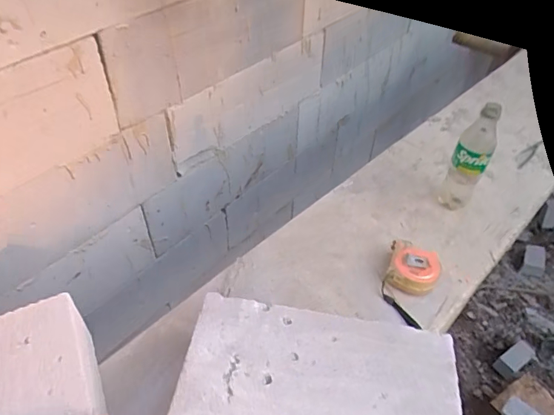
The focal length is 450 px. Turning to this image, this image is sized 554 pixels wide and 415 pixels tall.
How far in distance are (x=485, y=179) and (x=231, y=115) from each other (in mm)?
646

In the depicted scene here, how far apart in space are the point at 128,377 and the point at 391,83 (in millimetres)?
1962

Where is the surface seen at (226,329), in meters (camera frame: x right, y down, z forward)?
(-0.059, 0.145, 0.537)

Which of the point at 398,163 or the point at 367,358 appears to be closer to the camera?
the point at 367,358

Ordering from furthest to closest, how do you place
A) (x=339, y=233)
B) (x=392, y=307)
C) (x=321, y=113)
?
(x=321, y=113), (x=339, y=233), (x=392, y=307)

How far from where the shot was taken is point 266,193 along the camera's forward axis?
1565 millimetres

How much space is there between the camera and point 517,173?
98.1 centimetres

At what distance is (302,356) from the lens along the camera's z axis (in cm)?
51.6

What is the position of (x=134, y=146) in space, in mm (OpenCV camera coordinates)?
(-321, -138, 1017)

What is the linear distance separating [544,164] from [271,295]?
0.728 meters

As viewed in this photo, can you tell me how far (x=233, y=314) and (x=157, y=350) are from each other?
0.145 meters

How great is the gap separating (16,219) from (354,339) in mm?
650

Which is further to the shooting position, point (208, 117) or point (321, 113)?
point (321, 113)

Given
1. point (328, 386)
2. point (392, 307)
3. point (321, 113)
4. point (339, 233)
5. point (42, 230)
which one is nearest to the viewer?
point (328, 386)

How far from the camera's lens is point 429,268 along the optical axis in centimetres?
70.7

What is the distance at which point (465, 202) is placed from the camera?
0.882m

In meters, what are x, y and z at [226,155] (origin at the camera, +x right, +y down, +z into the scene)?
(-0.144, -0.150, 1.306)

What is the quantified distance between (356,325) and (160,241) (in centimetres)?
76.8

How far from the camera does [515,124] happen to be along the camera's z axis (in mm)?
1120

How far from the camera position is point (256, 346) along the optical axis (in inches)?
20.52

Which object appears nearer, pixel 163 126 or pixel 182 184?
pixel 163 126

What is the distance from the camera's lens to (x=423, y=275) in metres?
0.700

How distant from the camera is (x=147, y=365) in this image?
23.76 inches
